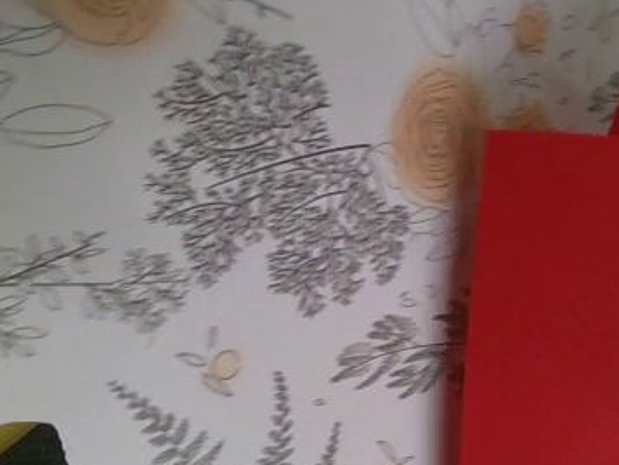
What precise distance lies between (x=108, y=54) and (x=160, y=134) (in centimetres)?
1.9

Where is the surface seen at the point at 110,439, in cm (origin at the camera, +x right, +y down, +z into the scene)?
(-4.3, 4.4, 14.9)

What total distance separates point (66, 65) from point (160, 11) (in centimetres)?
2.3

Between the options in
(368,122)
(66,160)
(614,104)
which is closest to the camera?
(66,160)

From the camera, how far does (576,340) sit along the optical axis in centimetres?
18.5

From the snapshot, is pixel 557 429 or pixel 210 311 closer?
pixel 210 311

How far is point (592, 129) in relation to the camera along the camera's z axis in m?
0.249

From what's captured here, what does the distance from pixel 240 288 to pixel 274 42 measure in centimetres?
5.9

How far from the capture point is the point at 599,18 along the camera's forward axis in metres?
0.242

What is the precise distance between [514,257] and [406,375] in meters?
0.051

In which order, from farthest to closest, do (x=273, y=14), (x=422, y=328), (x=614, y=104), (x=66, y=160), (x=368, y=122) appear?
(x=614, y=104)
(x=422, y=328)
(x=368, y=122)
(x=273, y=14)
(x=66, y=160)

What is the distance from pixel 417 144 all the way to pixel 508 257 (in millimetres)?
41

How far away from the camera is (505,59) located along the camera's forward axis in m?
0.212

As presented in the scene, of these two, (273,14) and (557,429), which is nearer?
(273,14)

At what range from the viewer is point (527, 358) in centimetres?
18.9

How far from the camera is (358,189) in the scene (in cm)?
18.2

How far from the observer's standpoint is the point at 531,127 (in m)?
0.226

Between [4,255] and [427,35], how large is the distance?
12.4 centimetres

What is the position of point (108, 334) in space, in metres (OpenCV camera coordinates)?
(-0.042, 0.021, 0.145)

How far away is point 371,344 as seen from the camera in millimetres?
194

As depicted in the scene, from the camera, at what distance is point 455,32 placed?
19.6 cm

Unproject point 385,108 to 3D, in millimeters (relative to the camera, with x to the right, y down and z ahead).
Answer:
(21, -34, 183)

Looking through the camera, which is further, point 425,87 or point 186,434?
point 425,87
